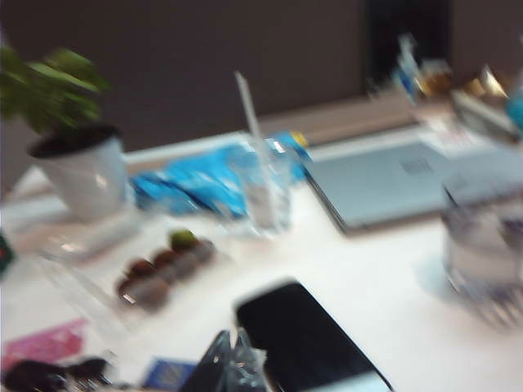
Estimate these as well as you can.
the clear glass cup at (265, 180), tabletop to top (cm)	11
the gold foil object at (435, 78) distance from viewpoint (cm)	88
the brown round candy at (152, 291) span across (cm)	3
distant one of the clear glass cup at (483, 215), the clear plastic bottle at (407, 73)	clear plastic bottle
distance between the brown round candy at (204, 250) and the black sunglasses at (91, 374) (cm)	17
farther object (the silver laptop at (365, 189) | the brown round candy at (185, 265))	silver laptop
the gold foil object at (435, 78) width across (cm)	9
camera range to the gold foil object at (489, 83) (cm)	77
